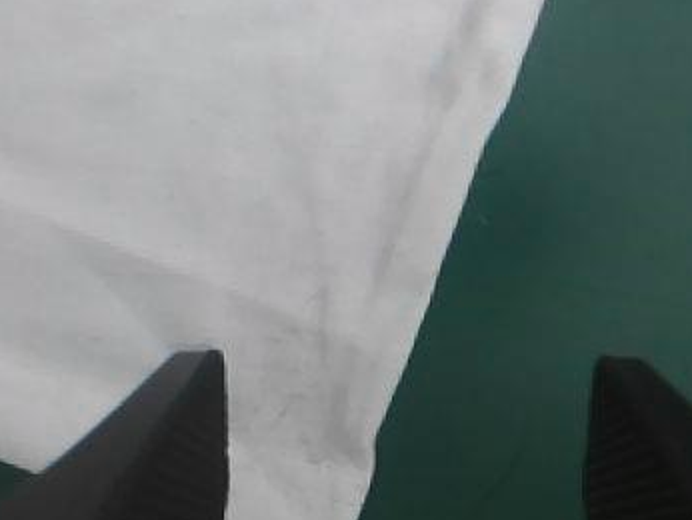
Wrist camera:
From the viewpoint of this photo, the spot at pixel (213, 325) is 8.8 inches away.
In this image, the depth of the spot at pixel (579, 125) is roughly 8.3 inches.
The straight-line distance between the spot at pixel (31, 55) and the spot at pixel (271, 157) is 2.2 inches.
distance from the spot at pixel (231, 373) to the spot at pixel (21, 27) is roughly 3.4 inches
